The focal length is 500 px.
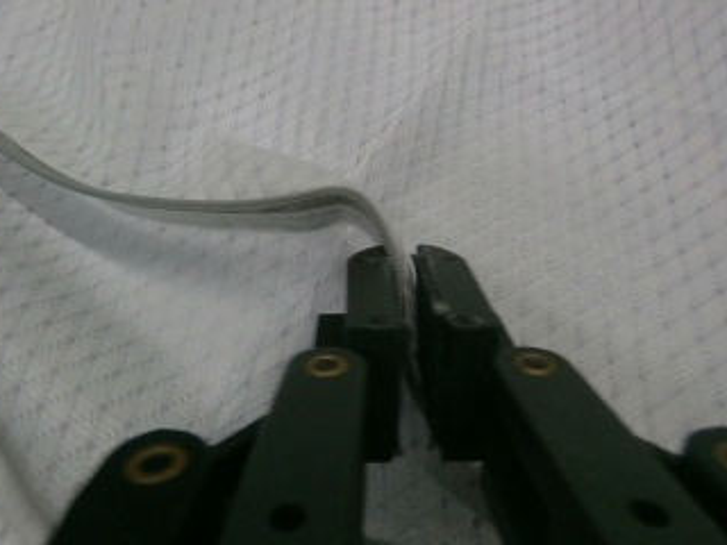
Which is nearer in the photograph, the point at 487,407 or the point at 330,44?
the point at 487,407

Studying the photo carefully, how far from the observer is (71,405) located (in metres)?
0.11

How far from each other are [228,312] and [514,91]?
12.2cm

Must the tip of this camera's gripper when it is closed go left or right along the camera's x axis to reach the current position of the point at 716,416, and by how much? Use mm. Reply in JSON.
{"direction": "right", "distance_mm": 71}

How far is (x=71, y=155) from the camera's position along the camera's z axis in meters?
0.15

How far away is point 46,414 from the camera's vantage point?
0.11 metres

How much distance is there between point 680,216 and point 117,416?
165 mm

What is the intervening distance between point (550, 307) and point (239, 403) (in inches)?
3.07

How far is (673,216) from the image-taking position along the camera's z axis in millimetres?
150

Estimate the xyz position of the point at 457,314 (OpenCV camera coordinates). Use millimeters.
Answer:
(15, 7, 77)

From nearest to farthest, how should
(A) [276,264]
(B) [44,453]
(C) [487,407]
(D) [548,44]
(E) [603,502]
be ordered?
(E) [603,502] < (C) [487,407] < (B) [44,453] < (A) [276,264] < (D) [548,44]

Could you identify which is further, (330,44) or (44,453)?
(330,44)

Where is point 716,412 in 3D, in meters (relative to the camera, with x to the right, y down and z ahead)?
(0.083, 0.033, 0.113)

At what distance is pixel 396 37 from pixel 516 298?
108mm

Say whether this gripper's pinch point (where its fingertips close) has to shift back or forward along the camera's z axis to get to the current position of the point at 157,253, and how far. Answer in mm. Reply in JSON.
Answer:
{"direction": "forward", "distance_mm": 27}

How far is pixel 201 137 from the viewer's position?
0.18m

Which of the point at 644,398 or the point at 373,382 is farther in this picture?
the point at 644,398

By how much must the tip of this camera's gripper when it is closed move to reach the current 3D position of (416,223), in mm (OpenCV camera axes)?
(5, -21, 35)

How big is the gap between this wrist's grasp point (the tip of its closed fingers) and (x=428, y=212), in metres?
0.04

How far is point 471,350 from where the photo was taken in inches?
2.89

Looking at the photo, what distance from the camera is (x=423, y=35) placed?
0.18m

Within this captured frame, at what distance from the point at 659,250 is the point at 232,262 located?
0.404ft

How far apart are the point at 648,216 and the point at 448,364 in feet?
0.37

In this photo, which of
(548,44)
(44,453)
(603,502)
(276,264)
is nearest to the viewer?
(603,502)

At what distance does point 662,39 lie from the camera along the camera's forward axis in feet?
0.52

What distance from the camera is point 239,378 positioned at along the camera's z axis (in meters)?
0.12

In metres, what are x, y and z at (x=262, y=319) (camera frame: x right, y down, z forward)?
(-0.025, 0.012, 0.125)
